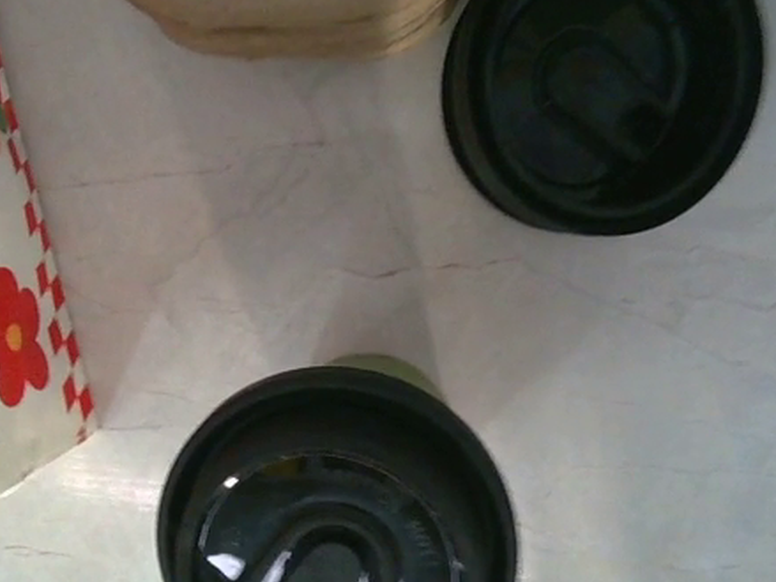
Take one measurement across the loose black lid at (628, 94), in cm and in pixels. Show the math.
True size ≈ 9.2 cm
Endpoints: (442, 94), (760, 94)
Apparent size = 760 - 442 = 318 px
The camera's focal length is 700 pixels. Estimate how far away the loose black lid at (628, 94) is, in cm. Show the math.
Depth = focal length * true size / apparent size = 700 * 9.2 / 318 = 20.3 cm
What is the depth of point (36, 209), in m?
0.268
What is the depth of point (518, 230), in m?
0.251
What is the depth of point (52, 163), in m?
0.272
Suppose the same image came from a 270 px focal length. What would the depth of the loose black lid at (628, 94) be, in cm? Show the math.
Depth = focal length * true size / apparent size = 270 * 9.2 / 318 = 7.8 cm
